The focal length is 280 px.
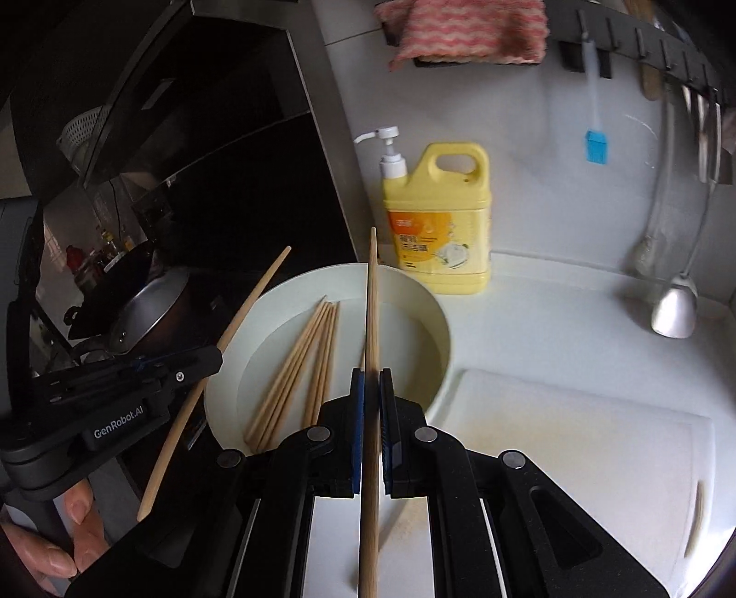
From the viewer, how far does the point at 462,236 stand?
1.097 ft

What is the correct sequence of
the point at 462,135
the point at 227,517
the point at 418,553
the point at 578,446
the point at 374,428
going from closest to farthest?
the point at 227,517 < the point at 374,428 < the point at 418,553 < the point at 578,446 < the point at 462,135

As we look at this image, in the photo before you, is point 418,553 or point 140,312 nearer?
point 418,553

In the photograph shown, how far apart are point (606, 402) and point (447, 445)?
289 mm

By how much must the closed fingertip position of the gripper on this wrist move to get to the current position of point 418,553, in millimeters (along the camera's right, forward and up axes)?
(41, 49, -172)

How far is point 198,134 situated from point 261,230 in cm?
23.8

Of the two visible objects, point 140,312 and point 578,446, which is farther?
point 140,312

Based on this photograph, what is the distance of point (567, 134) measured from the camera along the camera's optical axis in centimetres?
23.9

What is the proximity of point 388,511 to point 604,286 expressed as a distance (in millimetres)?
441

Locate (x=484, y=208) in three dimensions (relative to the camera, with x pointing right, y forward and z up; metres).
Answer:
(0.136, 0.302, 0.126)

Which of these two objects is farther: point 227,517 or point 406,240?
point 406,240

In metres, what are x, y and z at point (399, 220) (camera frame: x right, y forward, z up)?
(0.039, 0.351, 0.120)

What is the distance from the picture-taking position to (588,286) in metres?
0.353

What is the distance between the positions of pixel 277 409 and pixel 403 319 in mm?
193

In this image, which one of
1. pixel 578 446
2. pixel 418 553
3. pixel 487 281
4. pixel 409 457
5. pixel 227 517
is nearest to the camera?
pixel 227 517

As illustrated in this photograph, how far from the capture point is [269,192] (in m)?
0.414

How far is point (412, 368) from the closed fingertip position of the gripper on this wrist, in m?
0.192

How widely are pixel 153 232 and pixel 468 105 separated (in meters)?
0.960

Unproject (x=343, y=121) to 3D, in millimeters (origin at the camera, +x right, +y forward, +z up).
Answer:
(-40, 350, 287)

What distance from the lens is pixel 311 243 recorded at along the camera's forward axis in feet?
1.514

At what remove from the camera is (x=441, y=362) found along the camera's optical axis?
31.0 centimetres

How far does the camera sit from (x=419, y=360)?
31.8cm

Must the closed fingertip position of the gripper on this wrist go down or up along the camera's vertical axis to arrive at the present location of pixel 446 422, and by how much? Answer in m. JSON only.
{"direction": "down", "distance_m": 0.074}

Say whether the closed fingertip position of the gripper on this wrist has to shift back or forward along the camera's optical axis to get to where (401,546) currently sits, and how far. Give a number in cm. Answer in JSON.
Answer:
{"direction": "forward", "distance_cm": 5.7}

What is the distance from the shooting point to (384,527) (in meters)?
0.208

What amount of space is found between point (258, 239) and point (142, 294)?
10.01 inches

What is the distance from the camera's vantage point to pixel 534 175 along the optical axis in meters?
0.304
